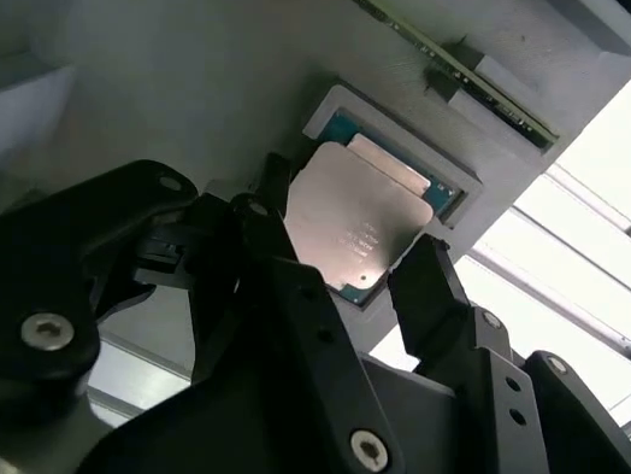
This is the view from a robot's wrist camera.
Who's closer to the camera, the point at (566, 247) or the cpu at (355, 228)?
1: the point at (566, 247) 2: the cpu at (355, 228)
2
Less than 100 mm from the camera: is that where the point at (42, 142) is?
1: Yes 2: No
2
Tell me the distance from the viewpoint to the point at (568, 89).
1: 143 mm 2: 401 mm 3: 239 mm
1
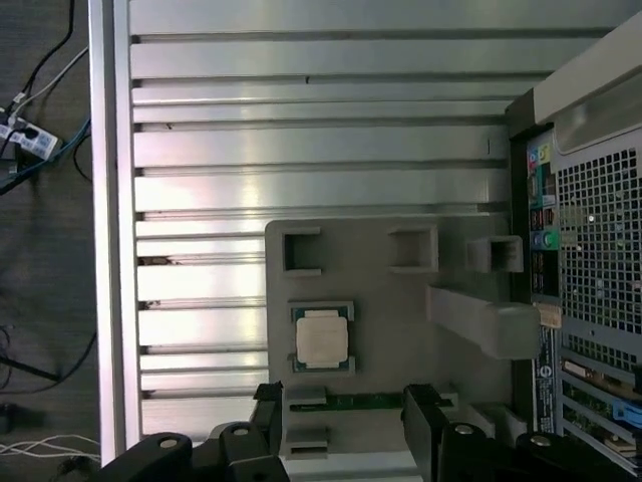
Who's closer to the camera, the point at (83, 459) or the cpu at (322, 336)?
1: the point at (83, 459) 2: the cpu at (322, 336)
2
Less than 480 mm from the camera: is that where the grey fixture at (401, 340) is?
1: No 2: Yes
2
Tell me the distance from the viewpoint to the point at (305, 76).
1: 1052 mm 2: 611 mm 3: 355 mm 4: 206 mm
3
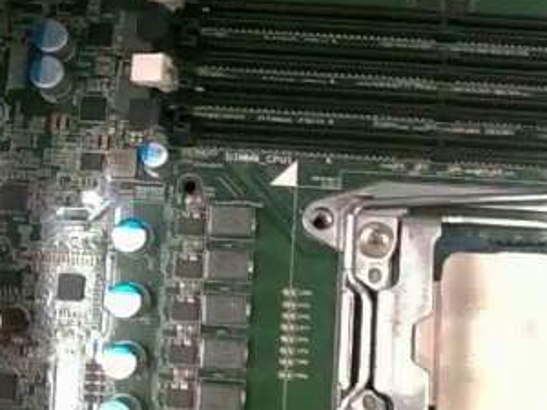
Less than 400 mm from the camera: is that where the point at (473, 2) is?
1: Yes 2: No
1
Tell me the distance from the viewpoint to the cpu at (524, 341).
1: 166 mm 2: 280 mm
1
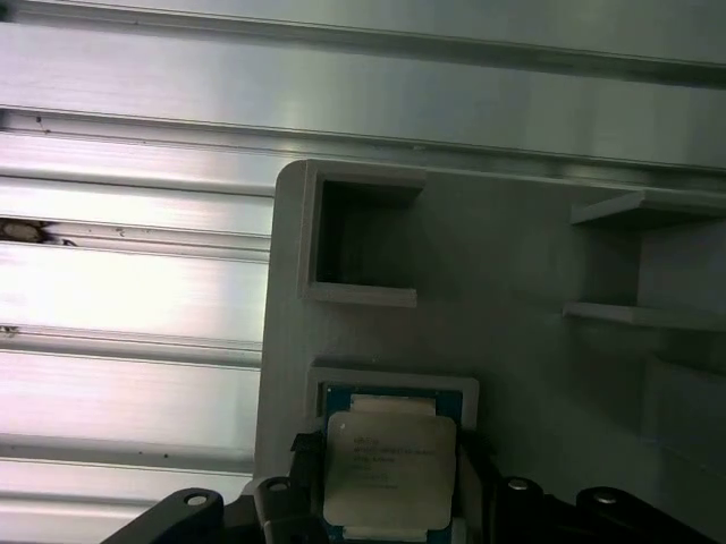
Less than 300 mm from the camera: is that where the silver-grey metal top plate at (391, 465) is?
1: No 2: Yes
2
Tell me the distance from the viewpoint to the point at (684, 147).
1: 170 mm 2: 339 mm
1
